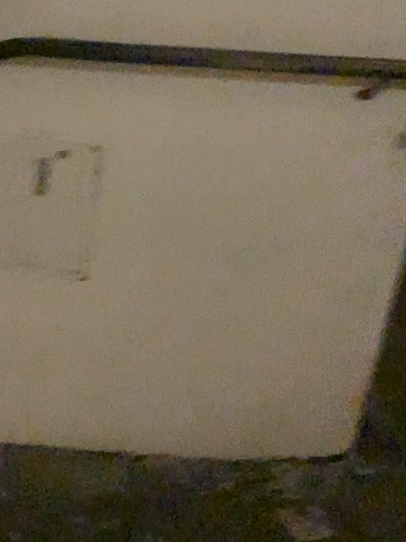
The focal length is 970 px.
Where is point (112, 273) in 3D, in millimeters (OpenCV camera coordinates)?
(-175, 5, 1880)

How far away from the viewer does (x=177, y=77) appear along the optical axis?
1701 mm

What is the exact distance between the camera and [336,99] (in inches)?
68.0

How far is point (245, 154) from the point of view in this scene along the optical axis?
69.7 inches

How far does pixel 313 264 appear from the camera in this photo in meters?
1.89

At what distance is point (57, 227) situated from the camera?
6.01 ft

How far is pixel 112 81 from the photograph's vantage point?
170 cm

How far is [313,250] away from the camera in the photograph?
1873 millimetres

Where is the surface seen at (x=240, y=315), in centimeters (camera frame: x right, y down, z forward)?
(7, 8, 193)

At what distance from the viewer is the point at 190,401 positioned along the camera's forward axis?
79.6 inches

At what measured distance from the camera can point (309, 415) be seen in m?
2.05

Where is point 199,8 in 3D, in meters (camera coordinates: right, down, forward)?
(0.00, -0.45, 1.64)
